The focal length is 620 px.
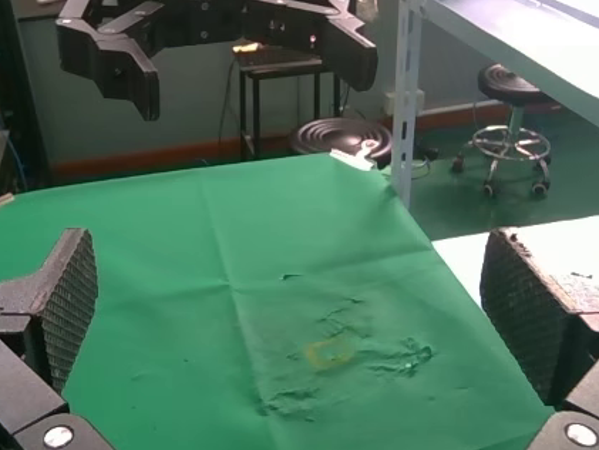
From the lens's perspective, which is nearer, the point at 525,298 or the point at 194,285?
the point at 525,298

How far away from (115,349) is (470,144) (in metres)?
2.40

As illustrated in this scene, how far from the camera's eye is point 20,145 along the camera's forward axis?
86.10 inches

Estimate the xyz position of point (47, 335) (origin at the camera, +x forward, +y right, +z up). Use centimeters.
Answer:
(11.3, -4.7, -2.1)

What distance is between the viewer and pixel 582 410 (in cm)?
8.8

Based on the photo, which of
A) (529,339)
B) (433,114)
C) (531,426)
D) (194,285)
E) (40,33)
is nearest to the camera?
(529,339)

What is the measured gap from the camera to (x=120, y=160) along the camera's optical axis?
254.4 cm

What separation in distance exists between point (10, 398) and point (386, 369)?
54.4cm

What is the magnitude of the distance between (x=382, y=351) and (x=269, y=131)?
2.12 m

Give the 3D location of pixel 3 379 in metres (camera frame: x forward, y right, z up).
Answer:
(0.090, -0.045, -0.023)

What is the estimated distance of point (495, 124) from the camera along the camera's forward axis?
3022 millimetres

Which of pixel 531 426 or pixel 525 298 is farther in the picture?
pixel 531 426

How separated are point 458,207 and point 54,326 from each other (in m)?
2.41

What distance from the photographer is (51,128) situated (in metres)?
2.40

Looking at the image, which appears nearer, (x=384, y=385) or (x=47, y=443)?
(x=47, y=443)

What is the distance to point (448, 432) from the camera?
1.791ft

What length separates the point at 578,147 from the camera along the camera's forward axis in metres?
2.82

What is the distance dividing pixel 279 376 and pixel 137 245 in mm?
281

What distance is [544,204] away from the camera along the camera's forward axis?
96.21 inches

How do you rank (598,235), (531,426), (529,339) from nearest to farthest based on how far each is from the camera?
(529,339) → (531,426) → (598,235)

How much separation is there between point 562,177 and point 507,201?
327mm

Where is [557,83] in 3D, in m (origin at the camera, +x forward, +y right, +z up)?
(0.483, 0.195, 0.108)

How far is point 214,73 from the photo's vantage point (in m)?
2.45
